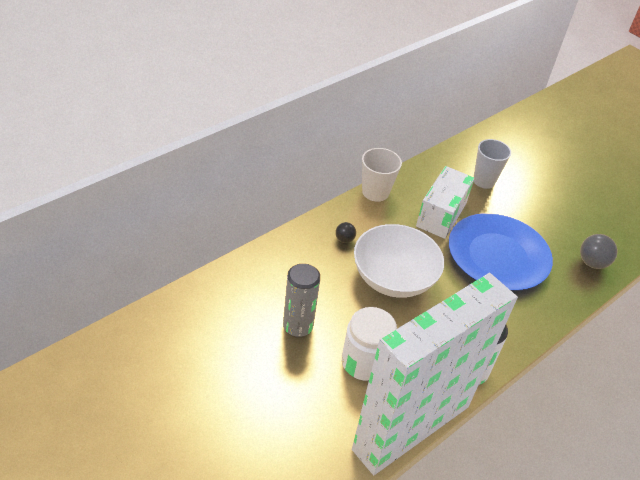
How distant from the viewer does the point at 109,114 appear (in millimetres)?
2703

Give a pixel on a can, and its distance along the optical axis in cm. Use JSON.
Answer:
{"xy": [301, 299], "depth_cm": 118.1}

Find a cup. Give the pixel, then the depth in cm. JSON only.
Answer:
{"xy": [490, 162], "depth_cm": 150.7}

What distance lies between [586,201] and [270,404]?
0.828 meters

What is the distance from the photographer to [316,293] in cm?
118.8

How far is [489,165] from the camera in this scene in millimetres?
1514

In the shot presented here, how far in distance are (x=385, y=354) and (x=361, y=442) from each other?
221mm

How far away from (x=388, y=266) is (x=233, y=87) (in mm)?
1701

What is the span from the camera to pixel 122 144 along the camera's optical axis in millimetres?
2596

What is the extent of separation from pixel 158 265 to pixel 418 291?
597 millimetres

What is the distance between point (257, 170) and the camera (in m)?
1.613

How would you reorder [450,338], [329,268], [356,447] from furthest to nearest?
1. [329,268]
2. [356,447]
3. [450,338]

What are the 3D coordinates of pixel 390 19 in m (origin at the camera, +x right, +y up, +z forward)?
(0.318, 0.993, 3.360)

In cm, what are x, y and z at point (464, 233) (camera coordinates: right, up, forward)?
(28.1, 1.3, 145.1)

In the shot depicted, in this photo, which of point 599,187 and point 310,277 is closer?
point 310,277

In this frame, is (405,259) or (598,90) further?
(598,90)

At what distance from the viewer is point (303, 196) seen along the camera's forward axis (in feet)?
5.893

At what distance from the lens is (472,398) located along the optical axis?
1205mm

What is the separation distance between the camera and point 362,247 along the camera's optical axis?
1.366 m
